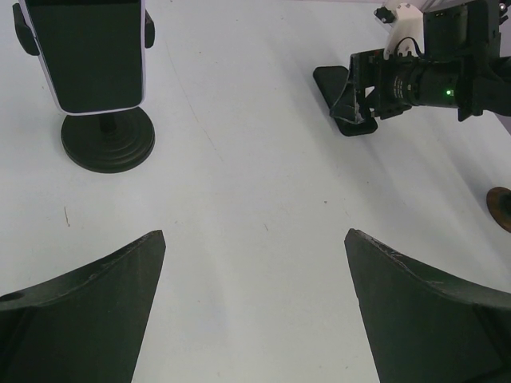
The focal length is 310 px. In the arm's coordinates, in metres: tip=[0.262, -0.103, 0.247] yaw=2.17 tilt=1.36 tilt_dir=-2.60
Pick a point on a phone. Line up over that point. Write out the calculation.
Phone: pixel (89, 40)
Going straight down, the gripper lands at: (201, 302)
Offset right in the picture ~ -0.116 m
Offset up in the picture ~ 0.156 m
Picture right, in the arm's axes = (cos(yaw), sin(yaw)) = (cos(2.17), sin(2.17)) = (-0.564, 0.826)
Picture up, in the arm's axes = (-sin(yaw), cos(yaw)) = (-0.826, -0.564)
Move = offset right * picture right + offset up * picture up = -0.116 * (-0.564, 0.826) + 0.156 * (-0.826, -0.564) = (-0.063, -0.184) m
New position = tip + move = (0.262, -0.103) + (-0.063, -0.184) = (0.199, -0.287) m
Length of the move = sqrt((-0.063)**2 + (-0.184)**2) = 0.194 m
Lined up already (within 0.02 m)? 0.194 >= 0.02, so no
